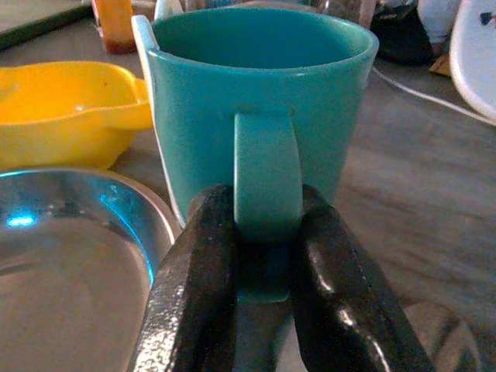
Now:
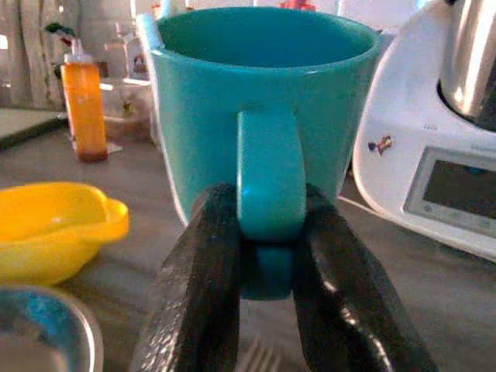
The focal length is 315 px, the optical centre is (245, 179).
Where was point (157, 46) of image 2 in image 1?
on the gripper
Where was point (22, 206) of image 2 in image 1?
[38, 84]
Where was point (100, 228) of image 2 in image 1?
[127, 107]
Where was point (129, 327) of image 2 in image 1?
hidden
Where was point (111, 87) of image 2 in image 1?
out of view
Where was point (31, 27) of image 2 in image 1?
out of view
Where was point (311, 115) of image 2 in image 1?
on the gripper
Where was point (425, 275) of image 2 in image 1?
out of view
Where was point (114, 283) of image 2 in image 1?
[149, 179]
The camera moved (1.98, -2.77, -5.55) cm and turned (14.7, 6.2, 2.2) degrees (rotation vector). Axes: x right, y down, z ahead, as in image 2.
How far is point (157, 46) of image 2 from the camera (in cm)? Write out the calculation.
In image 1: it moves with the camera, so can't triangulate
Depth by eye ≈ 9.3 cm
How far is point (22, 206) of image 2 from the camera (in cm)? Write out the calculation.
In image 1: (38, 84)
Lens distortion: small
Without the rotation = (38, 84) rotated by (-14.7, -6.2, -2.2) degrees = (-7, 172)
Disparity in y = 172 − 206 = -34 px
Pixels from centre = 172 − 179 = -7 px
Depth = (focal length × move down − pixels from centre × move ahead) / disparity = (315 × (-2.77) − (-7) × (-5.55)) / (-34) = (-872.55 − 38.85) / (-34) = -911.4 / (-34) = 26.8 cm
